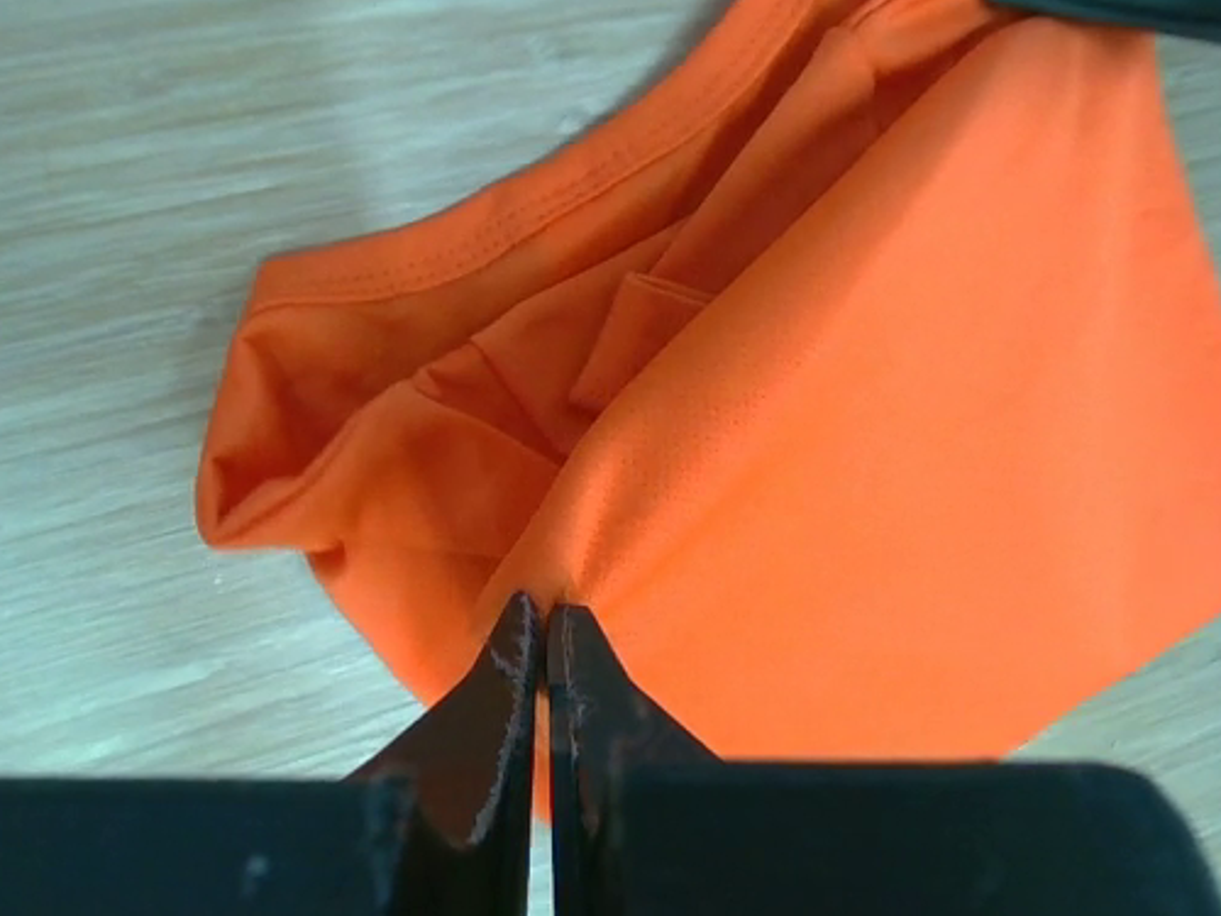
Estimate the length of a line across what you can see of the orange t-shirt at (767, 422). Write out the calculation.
Actual span ≈ 22.6 cm
Edge pixels: (394, 671), (1172, 152)
Span in pixels = sqrt((1172 - 394)^2 + (671 - 152)^2) = 935 px
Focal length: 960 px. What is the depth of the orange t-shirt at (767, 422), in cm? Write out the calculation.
Distance = focal length * actual span / span in pixels = 960 * 22.6 / 935 = 23.2 cm
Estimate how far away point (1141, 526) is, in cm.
25.6
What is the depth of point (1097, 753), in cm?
33.0
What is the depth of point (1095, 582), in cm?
25.7
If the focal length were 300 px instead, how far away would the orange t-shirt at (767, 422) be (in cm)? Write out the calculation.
Distance = focal length * actual span / span in pixels = 300 * 22.6 / 935 = 7.3 cm
